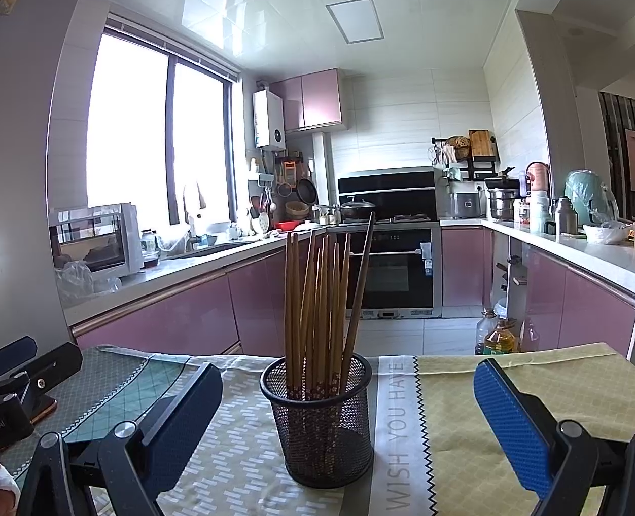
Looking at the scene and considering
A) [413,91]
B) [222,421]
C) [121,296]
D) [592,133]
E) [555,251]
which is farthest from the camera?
[413,91]

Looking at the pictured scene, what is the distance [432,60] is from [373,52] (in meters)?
0.576

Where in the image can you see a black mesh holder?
(320,428)

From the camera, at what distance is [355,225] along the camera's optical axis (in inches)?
95.46

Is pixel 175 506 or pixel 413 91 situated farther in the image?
pixel 413 91

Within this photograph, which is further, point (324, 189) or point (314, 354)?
point (324, 189)

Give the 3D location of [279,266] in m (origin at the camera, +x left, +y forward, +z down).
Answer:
(0.213, 1.730, 0.046)

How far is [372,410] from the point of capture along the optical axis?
30.7 cm

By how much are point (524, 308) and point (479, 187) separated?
1.455 m

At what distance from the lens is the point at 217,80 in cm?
220.4

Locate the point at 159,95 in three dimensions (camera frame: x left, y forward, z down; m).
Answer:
(1.038, 1.624, -1.053)

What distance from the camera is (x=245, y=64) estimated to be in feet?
7.392

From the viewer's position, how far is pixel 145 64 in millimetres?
1456

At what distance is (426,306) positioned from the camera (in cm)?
235.7

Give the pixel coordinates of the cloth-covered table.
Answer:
[615,405]

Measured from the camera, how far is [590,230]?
2.385 ft

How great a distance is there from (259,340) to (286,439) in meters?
1.289

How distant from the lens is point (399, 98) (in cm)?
262.3

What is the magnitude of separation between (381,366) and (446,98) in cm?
289.8
